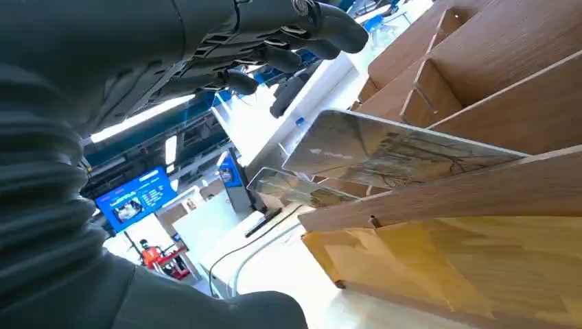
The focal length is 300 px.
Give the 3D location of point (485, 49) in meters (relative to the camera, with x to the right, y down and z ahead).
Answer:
(0.101, -0.063, 0.156)

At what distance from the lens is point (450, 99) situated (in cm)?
17.9

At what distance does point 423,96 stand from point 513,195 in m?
0.103

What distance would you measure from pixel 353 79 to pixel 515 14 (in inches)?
26.16

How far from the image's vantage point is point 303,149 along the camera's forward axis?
0.095 m

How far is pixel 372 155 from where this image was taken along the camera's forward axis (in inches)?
3.65

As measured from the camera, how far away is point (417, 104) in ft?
0.556

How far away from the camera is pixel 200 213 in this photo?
1593 millimetres

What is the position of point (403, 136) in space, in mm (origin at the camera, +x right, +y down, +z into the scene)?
(28, -8, 77)

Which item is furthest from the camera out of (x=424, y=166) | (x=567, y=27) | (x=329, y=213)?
(x=329, y=213)

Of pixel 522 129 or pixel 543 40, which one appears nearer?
pixel 522 129

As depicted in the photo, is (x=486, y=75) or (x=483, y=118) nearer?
(x=483, y=118)

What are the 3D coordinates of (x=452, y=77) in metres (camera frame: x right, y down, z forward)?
(0.095, -0.054, 0.177)

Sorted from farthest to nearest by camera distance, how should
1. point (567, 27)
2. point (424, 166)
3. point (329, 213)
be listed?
point (329, 213), point (567, 27), point (424, 166)

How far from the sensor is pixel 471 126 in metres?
0.110

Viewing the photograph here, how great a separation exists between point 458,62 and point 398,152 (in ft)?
0.389

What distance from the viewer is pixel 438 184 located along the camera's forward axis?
102 millimetres

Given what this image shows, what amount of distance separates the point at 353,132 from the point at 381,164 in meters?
0.026

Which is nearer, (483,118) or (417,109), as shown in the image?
(483,118)

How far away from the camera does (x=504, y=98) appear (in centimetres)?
9.6

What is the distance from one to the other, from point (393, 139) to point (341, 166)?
3.0 centimetres

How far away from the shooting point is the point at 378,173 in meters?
0.109
